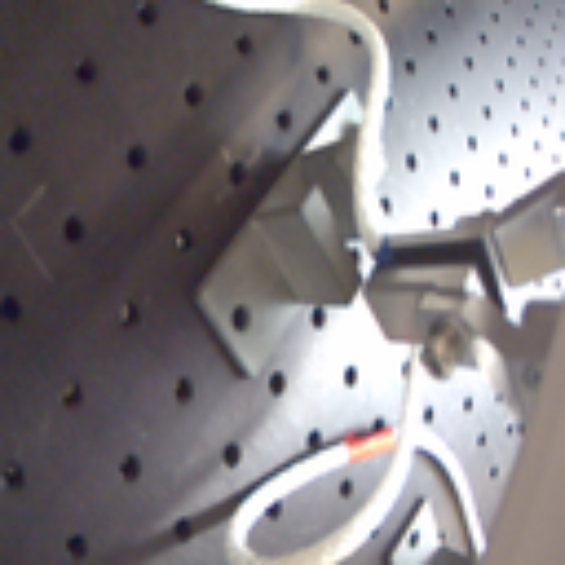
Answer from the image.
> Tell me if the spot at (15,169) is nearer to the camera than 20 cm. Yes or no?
Yes
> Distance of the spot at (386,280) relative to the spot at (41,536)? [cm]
My estimate is 11.3 cm.
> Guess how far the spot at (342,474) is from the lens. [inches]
I'd estimate 7.1 in.
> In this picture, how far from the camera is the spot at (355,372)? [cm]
The depth is 18.5 cm.
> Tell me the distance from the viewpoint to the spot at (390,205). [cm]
Close to 19.6 cm.
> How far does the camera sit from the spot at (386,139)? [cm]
Somewhere near 19.3 cm.
